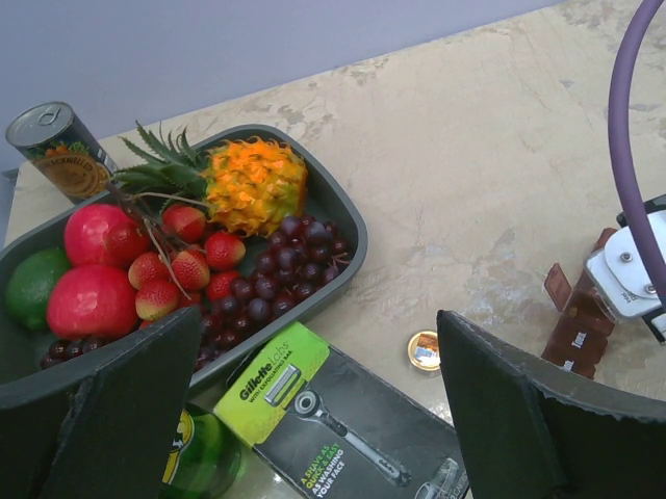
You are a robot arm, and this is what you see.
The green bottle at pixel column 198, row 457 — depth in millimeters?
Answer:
It's 266 millimeters away.
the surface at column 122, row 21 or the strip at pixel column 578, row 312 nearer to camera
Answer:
The strip at pixel column 578, row 312 is the nearer one.
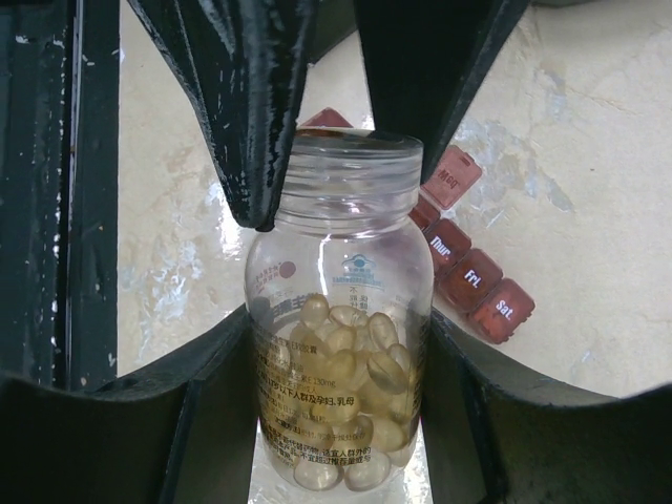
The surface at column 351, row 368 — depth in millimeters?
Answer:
It's 101 millimeters away.
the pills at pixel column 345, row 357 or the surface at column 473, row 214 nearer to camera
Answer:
The pills at pixel column 345, row 357 is the nearer one.
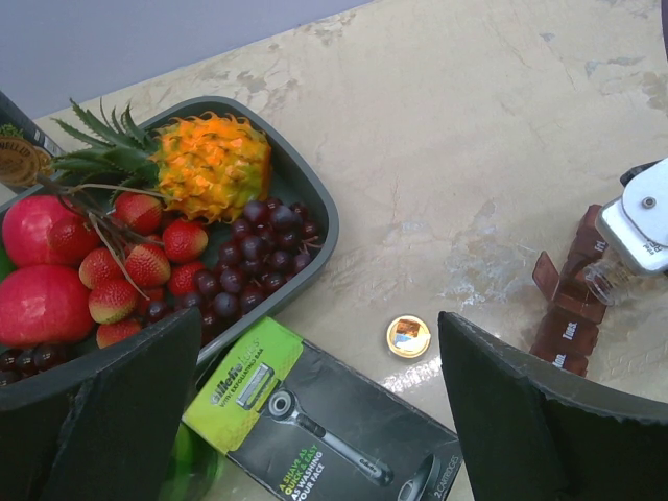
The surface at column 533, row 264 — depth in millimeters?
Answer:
It's 376 millimeters away.
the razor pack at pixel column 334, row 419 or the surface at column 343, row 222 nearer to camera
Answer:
The razor pack at pixel column 334, row 419 is the nearer one.
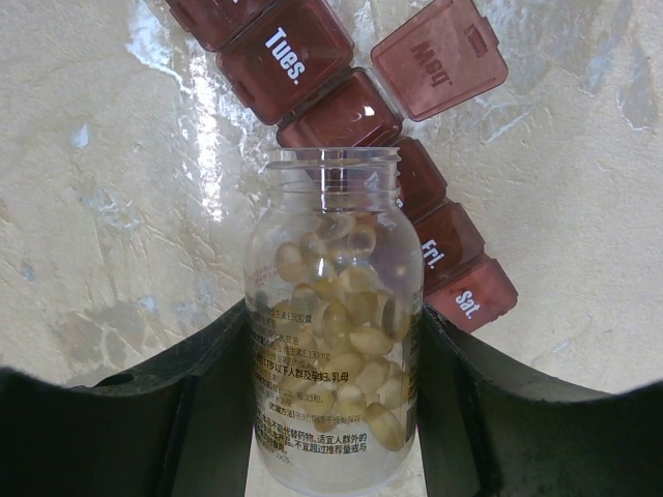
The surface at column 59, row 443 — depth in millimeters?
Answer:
It's 42 millimeters away.
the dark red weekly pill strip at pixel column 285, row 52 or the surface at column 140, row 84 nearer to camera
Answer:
The dark red weekly pill strip at pixel column 285, row 52 is the nearer one.
